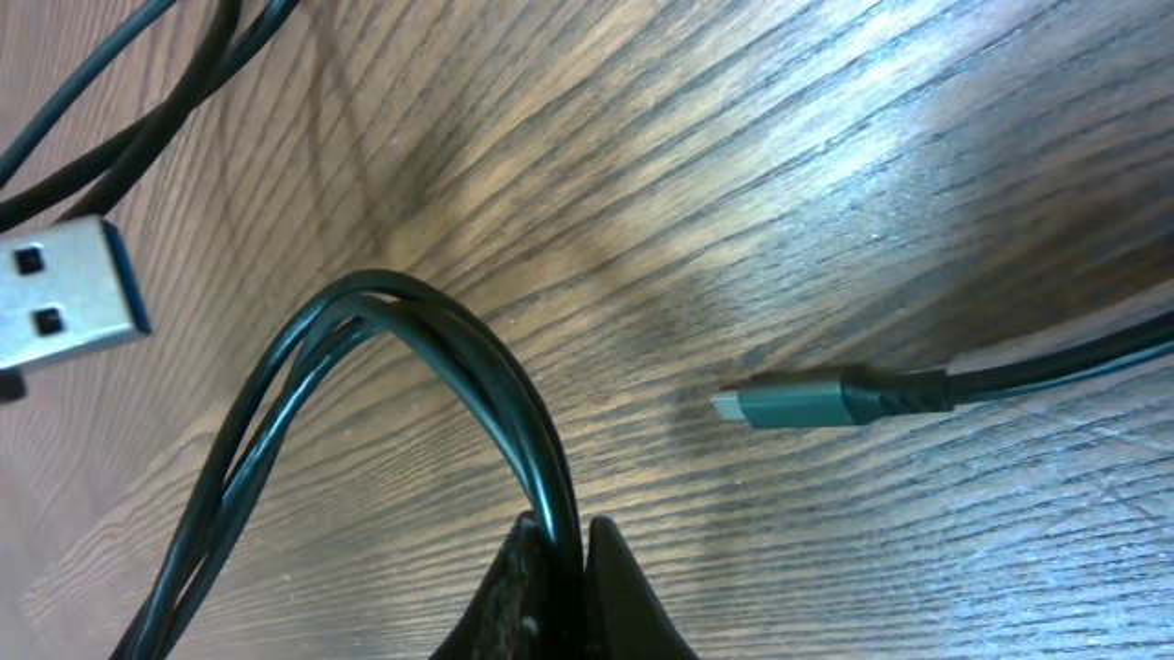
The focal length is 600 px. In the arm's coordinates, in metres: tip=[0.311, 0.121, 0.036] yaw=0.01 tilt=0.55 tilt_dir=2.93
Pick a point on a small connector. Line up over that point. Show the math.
Small connector: at (833, 396)
Going straight down, the gripper lands at: (688, 430)
Offset right in the picture ≈ 0.029 m
Offset up in the picture ≈ 0.017 m
Picture right, in the arm's axes = (cos(yaw), sin(yaw)) = (cos(0.01), sin(0.01)) = (1.000, 0.010)
Picture up, in the arm's axes = (-sin(yaw), cos(yaw)) = (-0.010, 1.000)
Move = offset right * picture right + offset up * picture up = 0.029 * (1.000, 0.010) + 0.017 * (-0.010, 1.000) = (0.029, 0.017) m
Target = tip + move = (0.311, 0.121) + (0.029, 0.017) = (0.340, 0.138) m
Distance to move = sqrt(0.029^2 + 0.017^2) = 0.034 m
Already lined up (within 0.02 m)? 0.034 >= 0.02, so no
